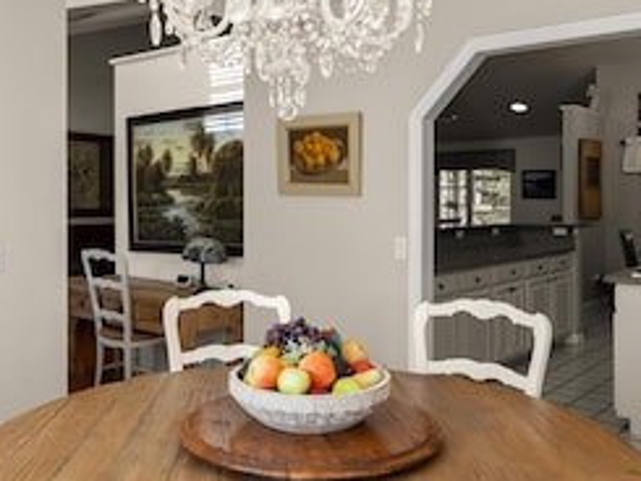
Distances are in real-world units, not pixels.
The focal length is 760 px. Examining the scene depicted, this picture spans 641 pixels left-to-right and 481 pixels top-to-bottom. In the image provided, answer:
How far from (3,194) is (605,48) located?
17.0 feet

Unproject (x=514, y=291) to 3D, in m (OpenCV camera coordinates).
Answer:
(1.57, 0.40, 6.24)

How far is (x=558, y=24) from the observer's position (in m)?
3.22

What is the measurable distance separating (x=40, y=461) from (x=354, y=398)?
2.13ft

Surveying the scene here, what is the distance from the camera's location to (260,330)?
4.30 meters

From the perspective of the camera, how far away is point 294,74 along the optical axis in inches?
80.0

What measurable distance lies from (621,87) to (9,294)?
7.15 m

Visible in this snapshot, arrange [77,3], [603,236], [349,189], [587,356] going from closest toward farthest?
1. [349,189]
2. [77,3]
3. [587,356]
4. [603,236]

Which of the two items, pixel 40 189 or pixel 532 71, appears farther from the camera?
pixel 532 71

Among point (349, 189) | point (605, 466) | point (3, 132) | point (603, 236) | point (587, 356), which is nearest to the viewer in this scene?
point (605, 466)

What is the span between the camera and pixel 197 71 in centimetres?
547

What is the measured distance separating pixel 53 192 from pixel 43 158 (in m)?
0.16

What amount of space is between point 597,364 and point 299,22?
501 cm

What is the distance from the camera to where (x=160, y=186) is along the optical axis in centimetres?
579

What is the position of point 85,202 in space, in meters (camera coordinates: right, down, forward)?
(-2.21, -0.37, 7.03)

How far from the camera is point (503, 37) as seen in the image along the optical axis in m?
3.39

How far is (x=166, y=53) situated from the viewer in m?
5.70

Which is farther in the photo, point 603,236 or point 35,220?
point 603,236

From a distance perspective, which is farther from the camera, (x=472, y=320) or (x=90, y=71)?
(x=90, y=71)

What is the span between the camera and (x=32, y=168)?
10.9 ft

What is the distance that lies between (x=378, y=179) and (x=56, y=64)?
5.33 ft

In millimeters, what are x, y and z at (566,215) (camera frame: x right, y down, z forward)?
(2571, -279, 8003)

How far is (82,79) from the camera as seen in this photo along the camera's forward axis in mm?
7039
